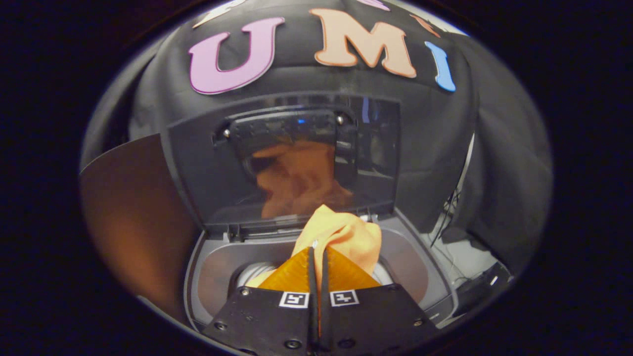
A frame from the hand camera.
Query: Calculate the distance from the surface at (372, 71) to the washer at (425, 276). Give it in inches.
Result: 20.6 in
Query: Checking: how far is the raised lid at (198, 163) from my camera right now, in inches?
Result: 7.4 in
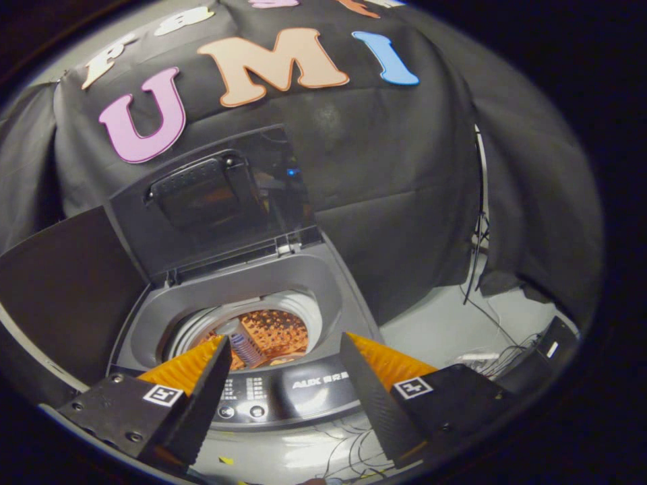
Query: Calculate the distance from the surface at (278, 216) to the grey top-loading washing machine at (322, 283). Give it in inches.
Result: 5.6 in
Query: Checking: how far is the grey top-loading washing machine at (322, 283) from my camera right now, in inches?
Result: 11.7 in
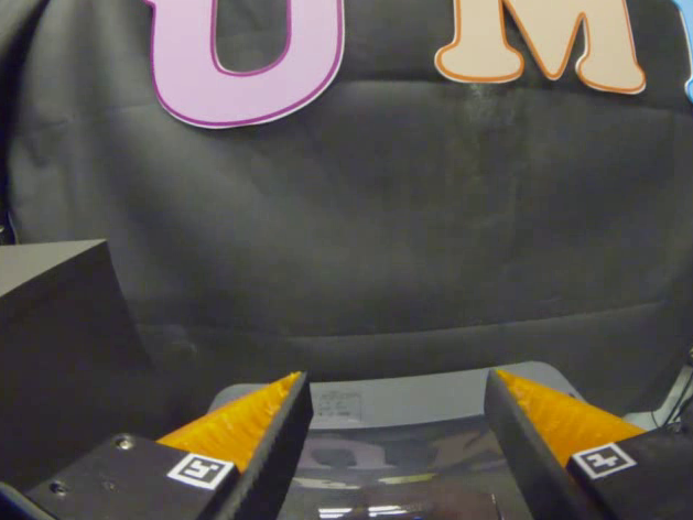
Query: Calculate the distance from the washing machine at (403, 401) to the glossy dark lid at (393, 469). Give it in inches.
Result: 2.9 in
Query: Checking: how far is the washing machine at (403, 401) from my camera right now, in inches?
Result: 11.8 in
